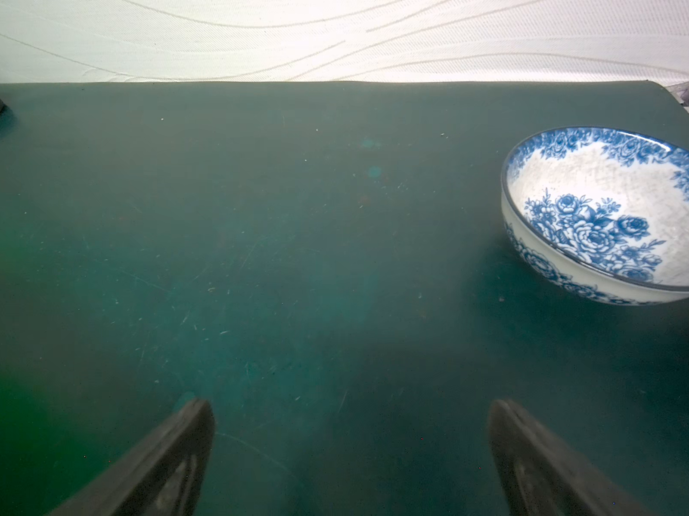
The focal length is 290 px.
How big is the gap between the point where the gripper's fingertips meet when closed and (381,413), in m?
0.07

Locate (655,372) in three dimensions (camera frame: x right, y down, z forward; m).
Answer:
(0.169, 0.058, 0.158)

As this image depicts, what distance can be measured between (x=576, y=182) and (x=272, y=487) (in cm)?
26.5

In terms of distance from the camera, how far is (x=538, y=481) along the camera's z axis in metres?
0.07

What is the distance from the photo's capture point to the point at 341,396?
16.4 centimetres

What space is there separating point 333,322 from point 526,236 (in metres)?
0.12

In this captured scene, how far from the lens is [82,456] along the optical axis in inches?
6.23

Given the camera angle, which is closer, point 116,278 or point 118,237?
point 116,278

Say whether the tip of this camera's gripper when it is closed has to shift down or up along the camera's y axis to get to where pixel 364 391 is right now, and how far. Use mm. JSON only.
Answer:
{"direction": "down", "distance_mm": 22}

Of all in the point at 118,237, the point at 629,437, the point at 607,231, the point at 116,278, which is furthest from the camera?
the point at 118,237

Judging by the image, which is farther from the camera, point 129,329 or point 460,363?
point 129,329

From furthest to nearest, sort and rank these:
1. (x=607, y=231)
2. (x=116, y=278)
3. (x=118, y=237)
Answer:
(x=118, y=237), (x=116, y=278), (x=607, y=231)

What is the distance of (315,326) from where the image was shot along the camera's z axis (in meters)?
0.19

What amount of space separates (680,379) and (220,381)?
0.835 feet

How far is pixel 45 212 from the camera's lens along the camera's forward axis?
0.28m

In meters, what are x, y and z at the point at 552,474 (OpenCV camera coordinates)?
(0.049, 0.047, 0.069)

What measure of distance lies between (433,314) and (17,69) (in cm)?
75.7

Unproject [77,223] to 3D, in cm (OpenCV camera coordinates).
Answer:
(-24.8, -3.0, 26.9)

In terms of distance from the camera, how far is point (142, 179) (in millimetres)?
302

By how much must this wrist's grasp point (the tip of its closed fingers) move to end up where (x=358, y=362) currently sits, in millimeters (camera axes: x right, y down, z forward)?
(8, 10, 79)

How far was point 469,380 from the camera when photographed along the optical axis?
164 mm

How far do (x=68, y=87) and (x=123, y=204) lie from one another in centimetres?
36.9

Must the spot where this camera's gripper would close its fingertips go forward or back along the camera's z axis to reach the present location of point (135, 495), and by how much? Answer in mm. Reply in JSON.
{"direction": "back", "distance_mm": 32}

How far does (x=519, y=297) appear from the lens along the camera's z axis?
0.19 m

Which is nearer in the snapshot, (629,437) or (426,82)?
(629,437)

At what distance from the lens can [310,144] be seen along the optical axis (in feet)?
1.03

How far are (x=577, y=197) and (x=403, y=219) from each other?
0.409 ft
